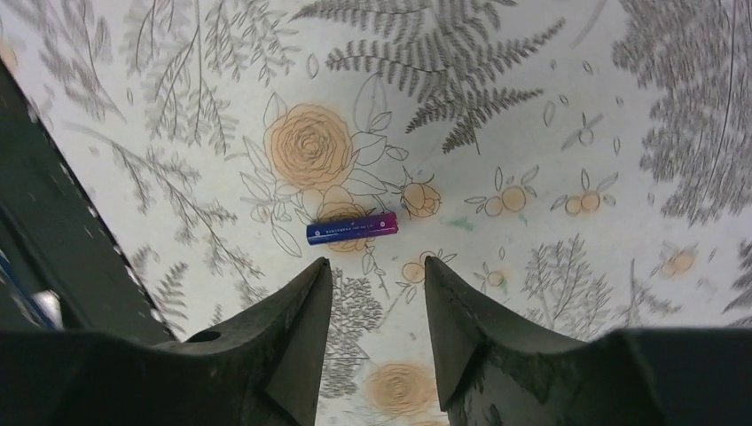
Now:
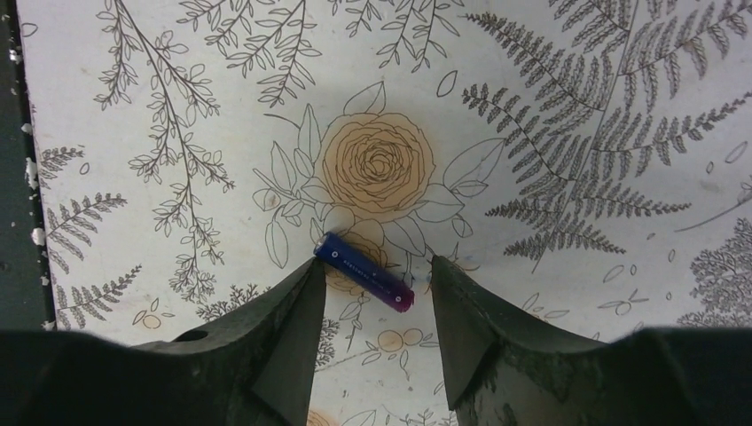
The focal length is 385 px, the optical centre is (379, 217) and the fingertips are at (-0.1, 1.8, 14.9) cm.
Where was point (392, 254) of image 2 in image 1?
[364, 203]
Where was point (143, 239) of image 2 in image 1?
[210, 285]
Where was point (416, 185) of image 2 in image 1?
[343, 144]
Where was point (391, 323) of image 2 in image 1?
[403, 256]
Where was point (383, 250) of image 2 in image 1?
[356, 204]
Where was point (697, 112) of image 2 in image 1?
out of view
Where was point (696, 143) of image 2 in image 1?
out of view
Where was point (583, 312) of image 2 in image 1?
[552, 160]
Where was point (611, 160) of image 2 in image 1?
[466, 33]
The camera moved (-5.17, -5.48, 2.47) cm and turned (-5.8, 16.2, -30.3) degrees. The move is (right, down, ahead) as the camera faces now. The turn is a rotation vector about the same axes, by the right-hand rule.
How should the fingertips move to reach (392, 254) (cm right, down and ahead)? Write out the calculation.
Match in image 1: (364, 203)
Lens distortion: small
Without the rotation = (364, 203) rotated by (5.8, -16.2, 30.3) degrees = (276, 128)
Shift in y = 128 - 254 = -126 px
Pixels from centre = 128 - 217 = -89 px
Depth = (focal length * move down - pixels from centre * move ahead) / shift = (385 * (-5.48) - (-89) * 2.47) / (-126) = (-2109.8 - (-219.83)) / (-126) = -1889.97 / (-126) = 15.0 cm
Right of the camera = (x - centre x) * depth / focal length = (392 - 379) * 15.0 / 385 = 0.5 cm
Down from the camera = (y - centre y) * depth / focal length = (254 - 217) * 15.0 / 385 = 1.4 cm
From the fingertips = (right, down, depth) - fingertips = (0.5, 1.4, 15.0) - (-0.1, 1.8, 14.9) = (0.6, -0.4, 0.1) cm
Between the fingers? yes
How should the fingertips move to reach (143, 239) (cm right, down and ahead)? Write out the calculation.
Match in image 1: (210, 285)
Lens distortion: small
Without the rotation = (210, 285) rotated by (5.8, -16.2, 30.3) degrees = (59, 112)
Shift in y = 112 - 239 = -127 px
Pixels from centre = 112 - 217 = -105 px
Depth = (focal length * move down - pixels from centre * move ahead) / shift = (385 * (-5.48) - (-105) * 2.47) / (-127) = (-2109.8 - (-259.35)) / (-127) = -1850.45 / (-127) = 14.6 cm
Right of the camera ~ -9.1 cm
Down from the camera ~ 0.8 cm
From the fingertips = (right, down, depth) - fingertips = (-9.1, 0.8, 14.6) - (-0.1, 1.8, 14.9) = (-9.0, -1.0, -0.3) cm
Between the fingers? no
